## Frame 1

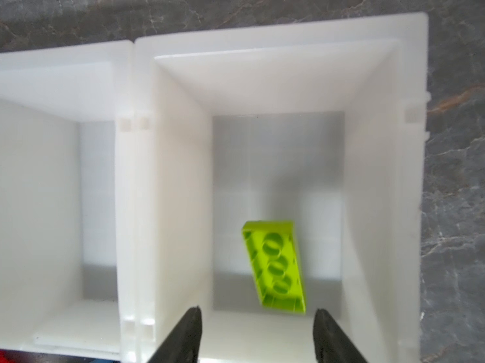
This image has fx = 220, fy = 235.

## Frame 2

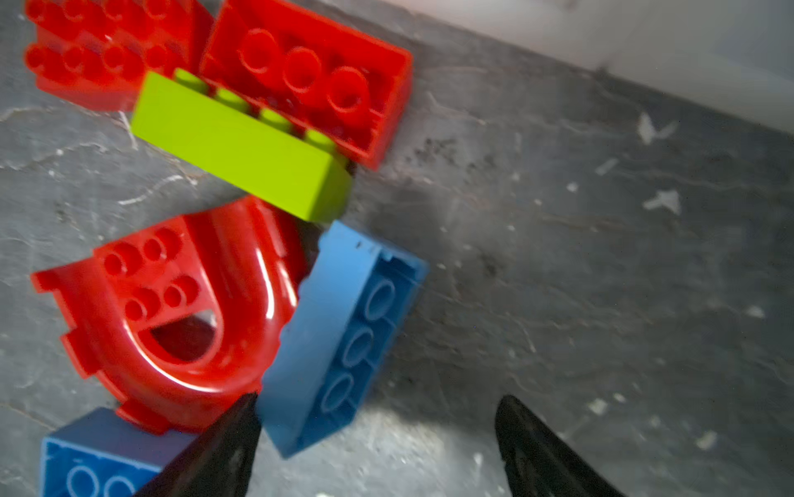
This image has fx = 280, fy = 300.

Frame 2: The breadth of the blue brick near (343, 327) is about 3.3 cm.
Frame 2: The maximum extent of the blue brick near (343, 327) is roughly 6.3 cm.
